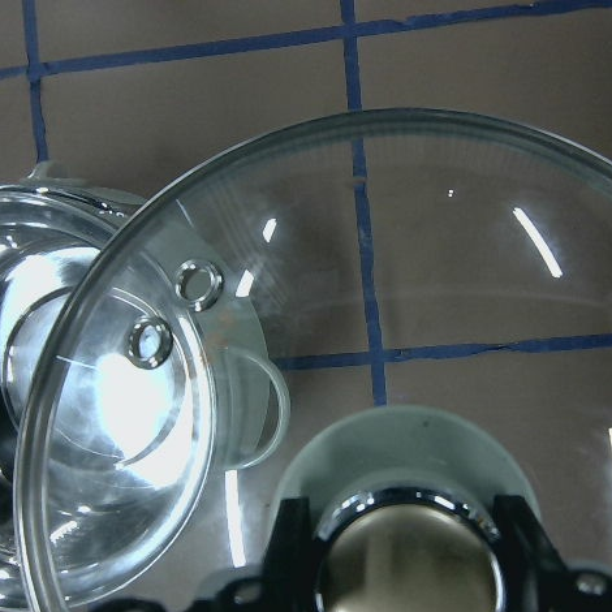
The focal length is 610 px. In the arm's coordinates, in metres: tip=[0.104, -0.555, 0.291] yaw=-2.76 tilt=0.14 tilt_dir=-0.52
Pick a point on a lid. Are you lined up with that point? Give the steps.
Lid: at (464, 267)
Going straight down, the gripper lands at: (400, 530)
Gap right in the picture ≈ 0.043 m
Gap up in the picture ≈ 0.087 m
Picture right, in the arm's axes = (cos(yaw), sin(yaw)) = (cos(-2.76), sin(-2.76)) = (-0.928, -0.372)
Picture up, in the arm's axes = (-sin(yaw), cos(yaw)) = (0.372, -0.928)
Move = gap right × picture right + gap up × picture up = 0.043 × (-0.928, -0.372) + 0.087 × (0.372, -0.928) = (-0.008, -0.097) m
New position = tip + move = (0.104, -0.555) + (-0.008, -0.097) = (0.096, -0.652) m
Length of the move = √((-0.008)² + (-0.097)²) = 0.097 m
Lined up (within 0.02 m)? 0.097 ≥ 0.02, so no
